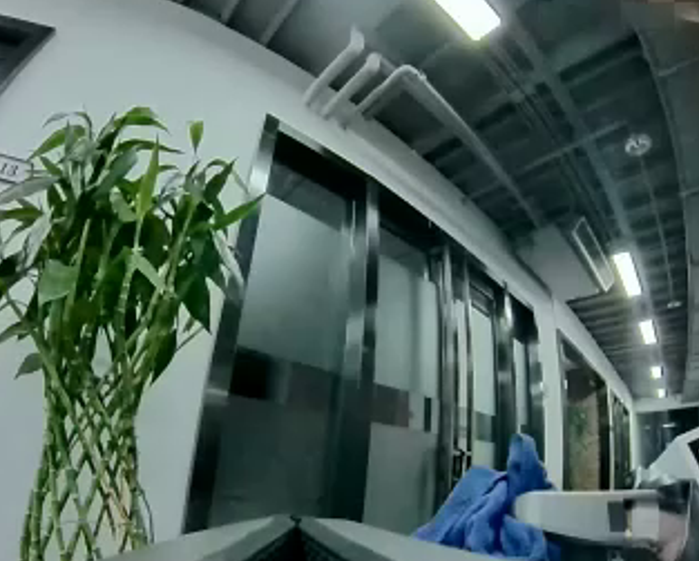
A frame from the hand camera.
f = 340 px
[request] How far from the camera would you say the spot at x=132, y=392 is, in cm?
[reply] 57.2 cm.
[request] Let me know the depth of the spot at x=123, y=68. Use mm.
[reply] 1271 mm.
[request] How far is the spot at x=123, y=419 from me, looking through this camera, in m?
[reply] 0.543 m.
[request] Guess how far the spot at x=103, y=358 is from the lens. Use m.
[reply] 0.863 m.
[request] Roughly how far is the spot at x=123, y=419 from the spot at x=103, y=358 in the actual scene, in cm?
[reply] 45.0 cm.
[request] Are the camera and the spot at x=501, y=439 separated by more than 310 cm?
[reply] No.
